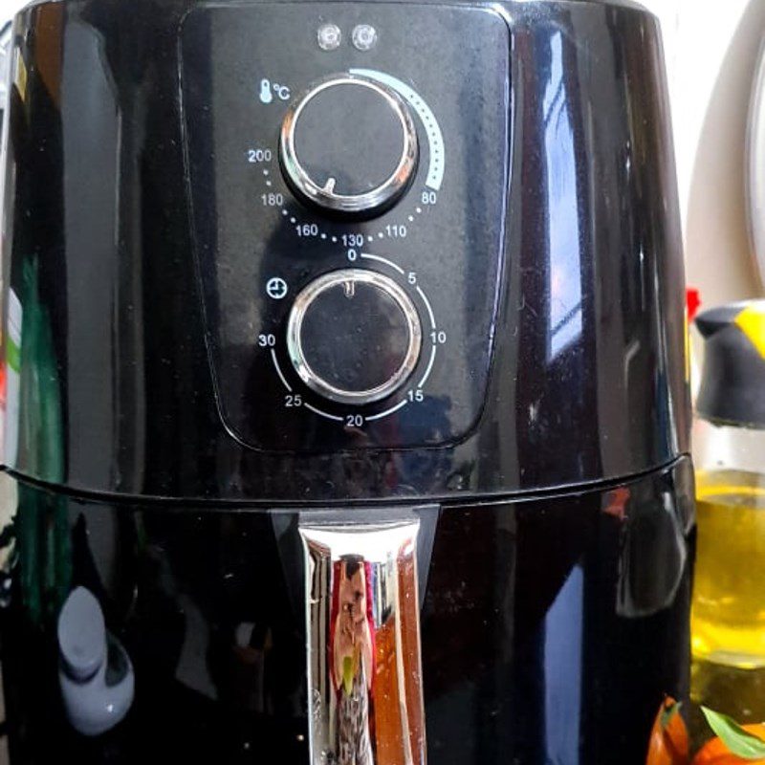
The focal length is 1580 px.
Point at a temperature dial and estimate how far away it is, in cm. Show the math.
Pixel: (349, 146)
Opposite edges: (326, 79), (373, 215)
Size in the image = sqrt((373 - 326)**2 + (215 - 79)**2) = 144 px
Actual size ~ 5.2 cm
Distance from the camera = focal length * actual size / size in the image = 1580 * 5.2 / 144 = 57.1 cm
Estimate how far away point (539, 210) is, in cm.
59.0
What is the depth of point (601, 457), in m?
0.604
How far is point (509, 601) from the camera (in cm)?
59.9
